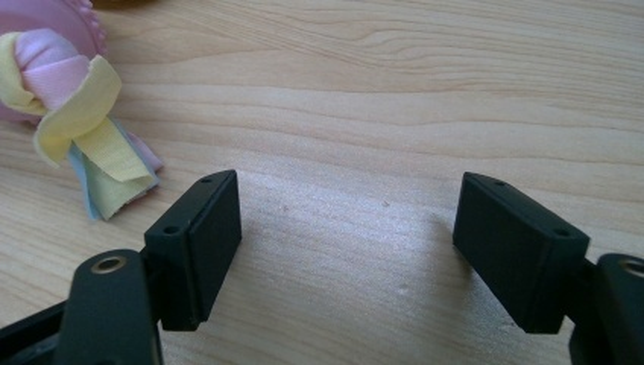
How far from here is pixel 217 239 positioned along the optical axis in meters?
0.073

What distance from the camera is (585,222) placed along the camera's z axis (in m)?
0.106

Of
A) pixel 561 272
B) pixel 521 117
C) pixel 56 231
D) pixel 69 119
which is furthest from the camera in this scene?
pixel 521 117

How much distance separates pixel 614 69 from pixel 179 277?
0.598ft

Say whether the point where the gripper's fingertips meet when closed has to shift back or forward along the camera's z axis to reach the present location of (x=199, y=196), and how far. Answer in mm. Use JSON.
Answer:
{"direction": "back", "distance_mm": 40}

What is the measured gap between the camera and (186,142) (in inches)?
4.74

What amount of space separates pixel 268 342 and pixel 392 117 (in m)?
0.088

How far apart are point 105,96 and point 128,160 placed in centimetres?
1.8

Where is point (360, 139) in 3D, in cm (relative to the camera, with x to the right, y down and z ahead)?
(1.4, -1.6, 12.1)

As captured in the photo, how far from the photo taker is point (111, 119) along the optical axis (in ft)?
0.321

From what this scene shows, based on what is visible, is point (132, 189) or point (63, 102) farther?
point (132, 189)

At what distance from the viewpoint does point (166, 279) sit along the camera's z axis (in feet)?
0.199

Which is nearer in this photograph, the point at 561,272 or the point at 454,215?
the point at 561,272

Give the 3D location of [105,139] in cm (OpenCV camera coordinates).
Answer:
(-6.2, -1.2, 9.4)

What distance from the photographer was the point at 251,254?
0.331 ft

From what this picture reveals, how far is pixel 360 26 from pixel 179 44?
8.2 cm

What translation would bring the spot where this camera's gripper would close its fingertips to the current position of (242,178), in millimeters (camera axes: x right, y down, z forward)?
(-36, -8, 1)

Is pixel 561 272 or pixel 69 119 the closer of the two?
pixel 561 272

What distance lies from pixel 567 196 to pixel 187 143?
134 mm

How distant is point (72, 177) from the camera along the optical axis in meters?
0.113

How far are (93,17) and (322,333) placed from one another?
0.410 ft

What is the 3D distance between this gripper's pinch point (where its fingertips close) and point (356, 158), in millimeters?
16

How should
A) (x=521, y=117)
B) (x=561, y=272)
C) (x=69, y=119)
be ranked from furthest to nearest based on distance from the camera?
(x=521, y=117) → (x=69, y=119) → (x=561, y=272)

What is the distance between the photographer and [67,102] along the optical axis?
80 mm

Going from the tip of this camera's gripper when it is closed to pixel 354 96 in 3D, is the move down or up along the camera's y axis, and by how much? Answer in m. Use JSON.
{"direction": "up", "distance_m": 0.040}

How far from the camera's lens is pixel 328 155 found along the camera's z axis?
11.8 cm

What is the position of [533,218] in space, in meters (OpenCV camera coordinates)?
(0.043, 0.007, 0.066)
